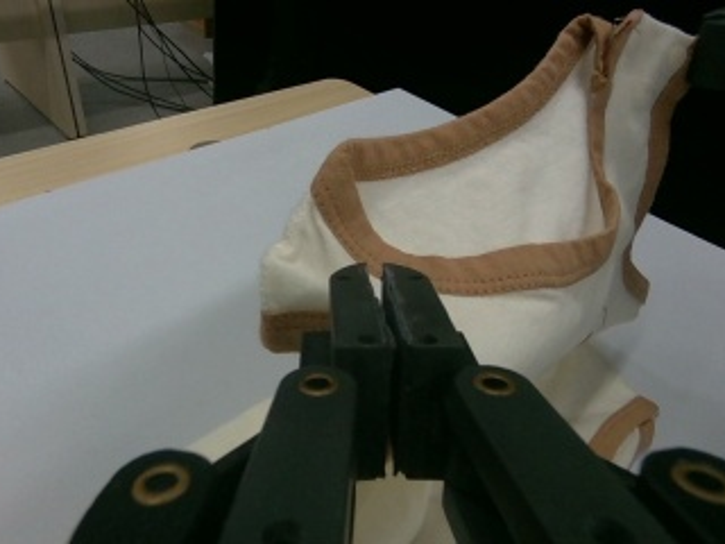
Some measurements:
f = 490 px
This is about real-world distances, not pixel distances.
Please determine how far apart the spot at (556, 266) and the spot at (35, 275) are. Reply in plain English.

Close to 28.2 cm.

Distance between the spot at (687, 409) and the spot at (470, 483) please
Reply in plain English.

They're about 29.0 cm apart.

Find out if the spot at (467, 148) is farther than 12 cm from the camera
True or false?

True.

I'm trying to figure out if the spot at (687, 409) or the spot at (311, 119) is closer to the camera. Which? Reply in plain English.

That's the spot at (687, 409).

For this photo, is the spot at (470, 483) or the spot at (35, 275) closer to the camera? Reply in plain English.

Closer: the spot at (470, 483)

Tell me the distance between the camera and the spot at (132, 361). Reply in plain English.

That's 25.0 cm.

